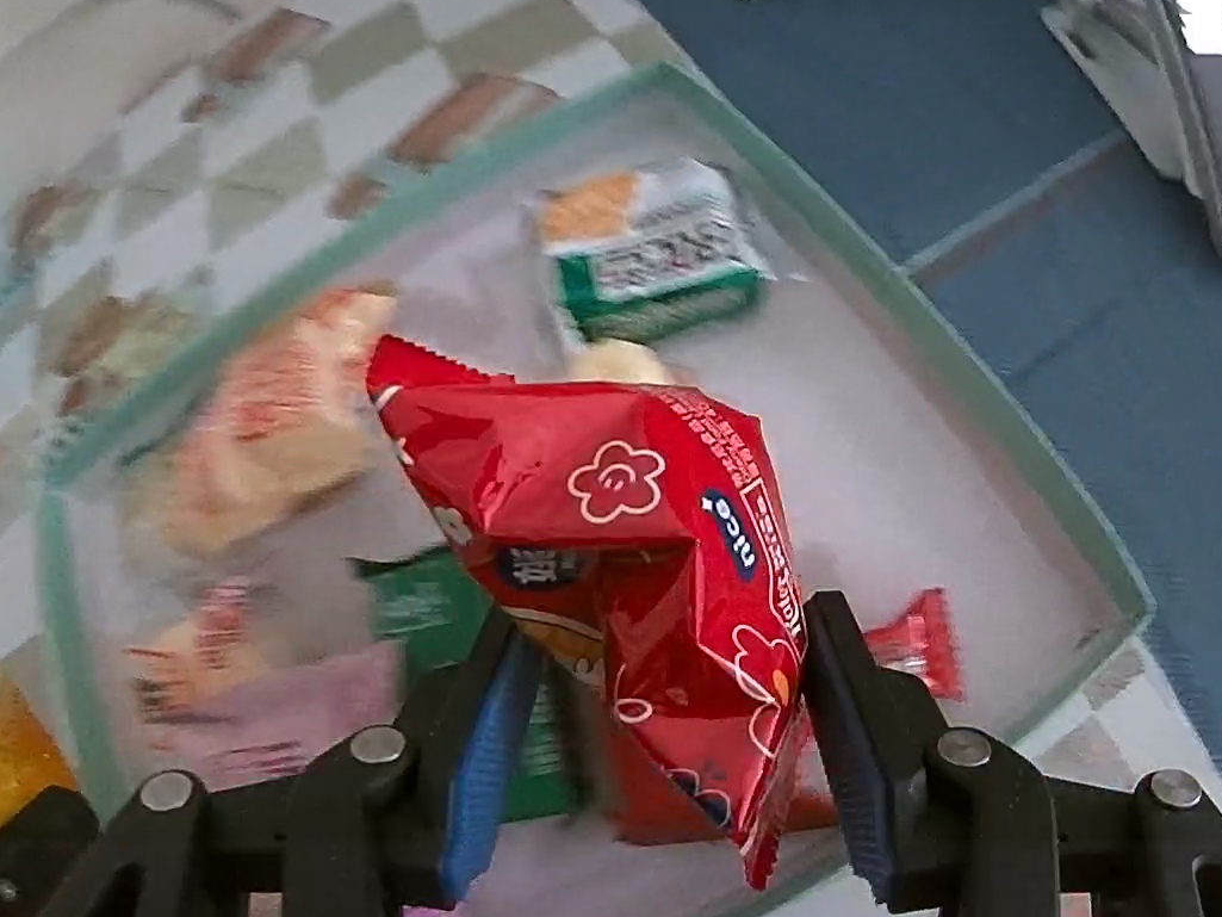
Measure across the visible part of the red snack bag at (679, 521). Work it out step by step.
Real span ~ 4.4 cm
Endpoints: (536, 644), (766, 447)
Span in the image = sqrt((766 - 536)**2 + (644 - 447)**2) = 303 px
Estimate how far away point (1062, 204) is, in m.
0.223
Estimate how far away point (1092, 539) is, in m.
0.155
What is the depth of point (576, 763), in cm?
15.7
